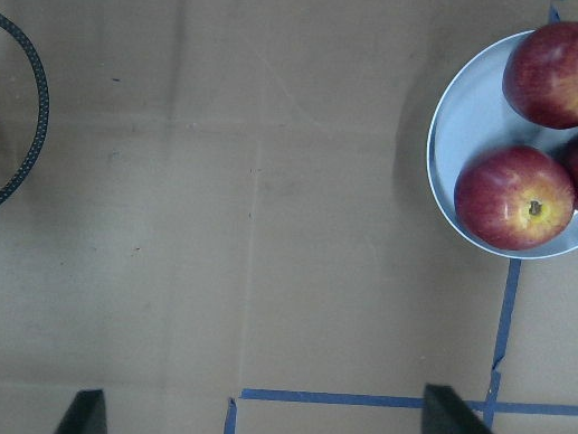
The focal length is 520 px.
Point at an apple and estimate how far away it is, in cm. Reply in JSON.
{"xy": [514, 195], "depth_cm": 37.0}
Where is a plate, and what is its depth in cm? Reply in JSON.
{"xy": [474, 120], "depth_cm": 42.3}
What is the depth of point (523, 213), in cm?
37.1
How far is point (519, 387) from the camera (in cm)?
46.8
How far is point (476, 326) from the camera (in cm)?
45.7
